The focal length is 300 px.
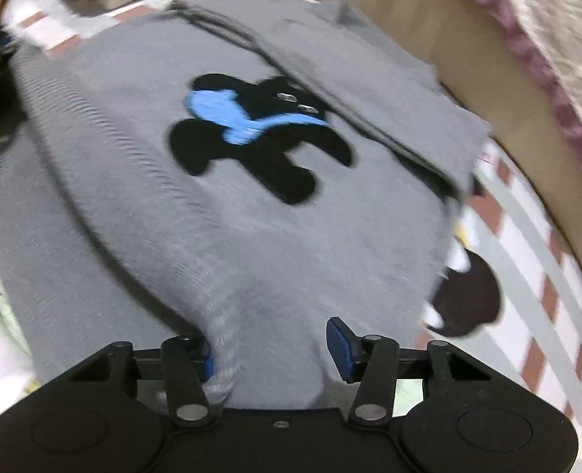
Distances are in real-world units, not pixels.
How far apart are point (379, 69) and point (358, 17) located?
0.143m

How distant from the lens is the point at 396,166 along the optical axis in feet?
1.130

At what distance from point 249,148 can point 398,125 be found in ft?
0.671

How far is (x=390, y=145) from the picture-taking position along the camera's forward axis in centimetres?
34.7

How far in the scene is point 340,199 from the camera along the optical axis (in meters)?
0.301

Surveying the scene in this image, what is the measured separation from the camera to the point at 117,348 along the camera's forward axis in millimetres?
80

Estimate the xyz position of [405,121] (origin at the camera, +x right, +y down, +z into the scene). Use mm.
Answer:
(157, -158, 371)

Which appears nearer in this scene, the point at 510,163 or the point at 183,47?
the point at 183,47

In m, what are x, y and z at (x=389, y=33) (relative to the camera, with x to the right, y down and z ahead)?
(0.201, -0.411, 0.483)

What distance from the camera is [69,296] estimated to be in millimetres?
171

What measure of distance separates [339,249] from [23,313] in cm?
27.9

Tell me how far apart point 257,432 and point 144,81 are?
36.8cm

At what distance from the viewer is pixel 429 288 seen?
0.300 metres

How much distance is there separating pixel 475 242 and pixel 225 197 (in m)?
0.324

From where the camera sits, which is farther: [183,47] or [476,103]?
[476,103]

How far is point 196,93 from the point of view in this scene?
0.993 feet

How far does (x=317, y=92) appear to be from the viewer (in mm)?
349

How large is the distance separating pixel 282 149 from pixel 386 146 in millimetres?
137

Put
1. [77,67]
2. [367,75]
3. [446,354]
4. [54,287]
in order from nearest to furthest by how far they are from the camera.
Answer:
[446,354]
[54,287]
[77,67]
[367,75]

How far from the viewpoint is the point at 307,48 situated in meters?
0.382

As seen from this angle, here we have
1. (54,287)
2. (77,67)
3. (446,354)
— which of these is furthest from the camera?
(77,67)

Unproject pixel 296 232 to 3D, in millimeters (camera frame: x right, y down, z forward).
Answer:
(5, -4, 270)
